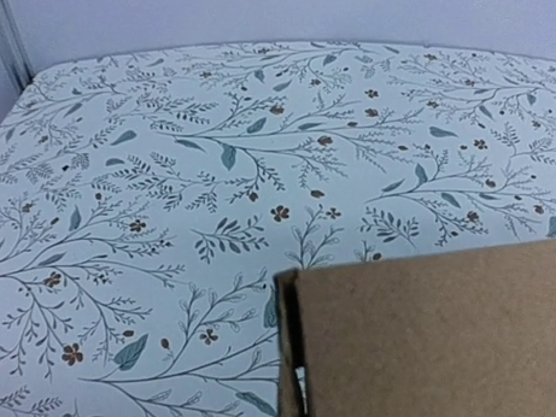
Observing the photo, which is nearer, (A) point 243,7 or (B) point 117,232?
(B) point 117,232

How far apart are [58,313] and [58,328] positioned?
13 mm

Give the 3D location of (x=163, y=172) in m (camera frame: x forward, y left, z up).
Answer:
(0.396, 0.113, 0.035)

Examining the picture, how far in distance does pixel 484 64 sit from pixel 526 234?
317mm

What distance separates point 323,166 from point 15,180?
345 millimetres

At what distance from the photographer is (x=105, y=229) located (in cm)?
35.3

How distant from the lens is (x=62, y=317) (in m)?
0.30

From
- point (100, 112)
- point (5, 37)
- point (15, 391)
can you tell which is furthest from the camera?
point (5, 37)

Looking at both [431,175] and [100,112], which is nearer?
[431,175]

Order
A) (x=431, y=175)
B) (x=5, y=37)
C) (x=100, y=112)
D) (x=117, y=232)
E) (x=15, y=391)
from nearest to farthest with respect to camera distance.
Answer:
(x=15, y=391)
(x=117, y=232)
(x=431, y=175)
(x=100, y=112)
(x=5, y=37)

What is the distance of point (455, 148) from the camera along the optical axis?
0.40 meters

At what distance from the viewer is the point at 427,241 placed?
0.33 meters

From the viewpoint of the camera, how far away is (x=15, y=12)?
0.51 m

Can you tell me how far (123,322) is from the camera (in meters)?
0.29

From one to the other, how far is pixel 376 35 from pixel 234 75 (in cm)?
22.3

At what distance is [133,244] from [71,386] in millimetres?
131

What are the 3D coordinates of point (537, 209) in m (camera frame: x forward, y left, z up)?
(0.346, -0.252, 0.001)

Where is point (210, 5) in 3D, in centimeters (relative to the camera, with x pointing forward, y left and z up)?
(53.0, 9.9, 28.6)

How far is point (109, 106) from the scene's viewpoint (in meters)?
0.48

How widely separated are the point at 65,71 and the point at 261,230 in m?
0.45

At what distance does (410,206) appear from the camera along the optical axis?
35.4cm

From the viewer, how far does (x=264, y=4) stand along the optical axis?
529 millimetres

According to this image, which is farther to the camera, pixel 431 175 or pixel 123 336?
pixel 431 175
